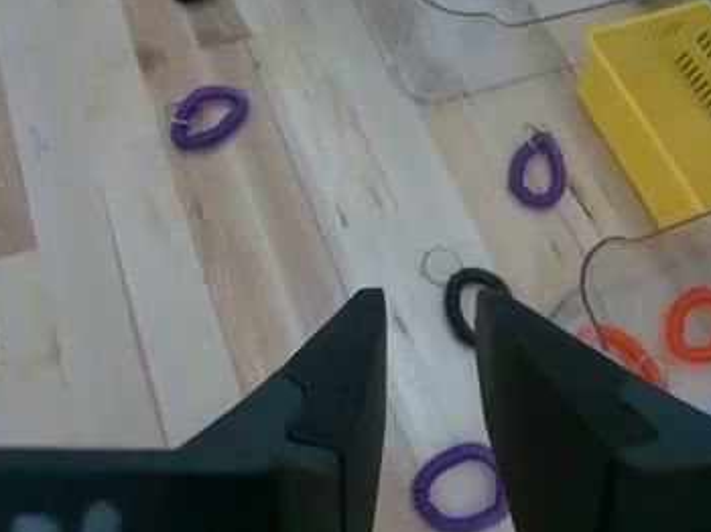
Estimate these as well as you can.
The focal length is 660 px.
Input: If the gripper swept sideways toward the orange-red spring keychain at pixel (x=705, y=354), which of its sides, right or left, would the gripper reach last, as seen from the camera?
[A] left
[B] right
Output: [B]
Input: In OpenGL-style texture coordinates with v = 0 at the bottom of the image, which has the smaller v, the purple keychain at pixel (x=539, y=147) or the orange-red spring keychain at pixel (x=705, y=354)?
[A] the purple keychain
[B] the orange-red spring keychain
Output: [B]
